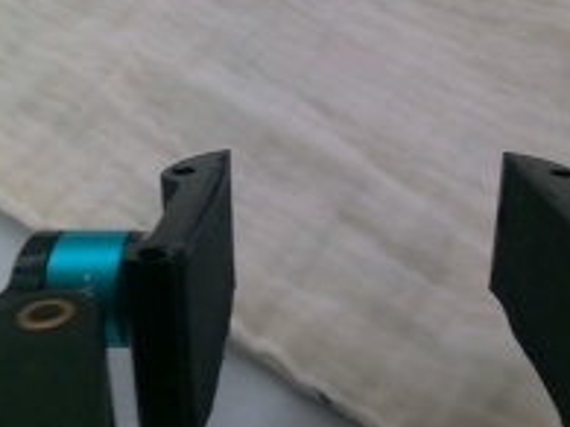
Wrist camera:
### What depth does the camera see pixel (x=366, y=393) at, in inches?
Approximately 4.6 in

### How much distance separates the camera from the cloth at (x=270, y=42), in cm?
Approximately 15.7 cm

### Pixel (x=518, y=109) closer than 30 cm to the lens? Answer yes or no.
Yes

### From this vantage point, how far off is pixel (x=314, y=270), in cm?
Approximately 12.9 cm

